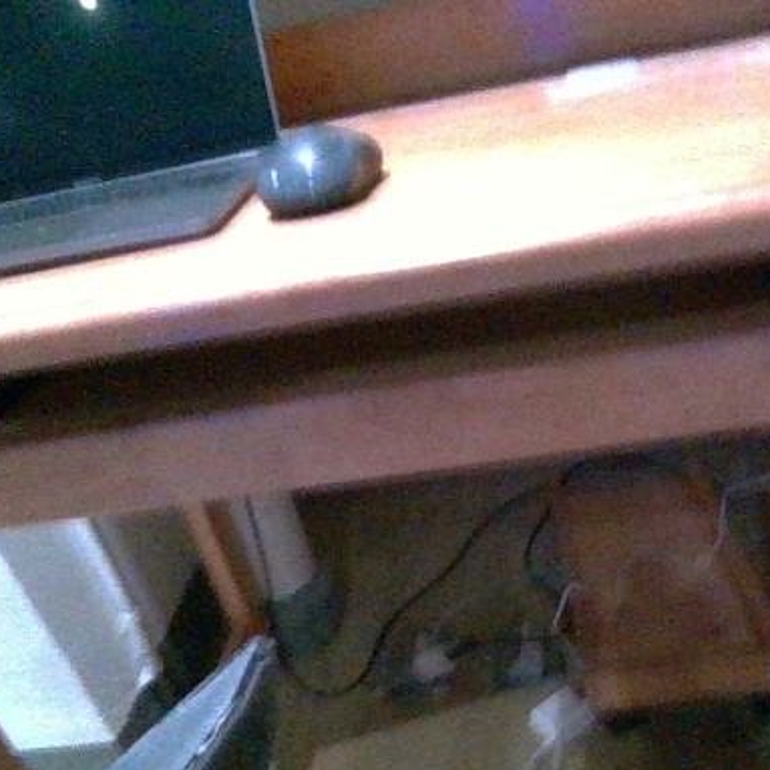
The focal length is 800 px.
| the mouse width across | 2.7 inches |
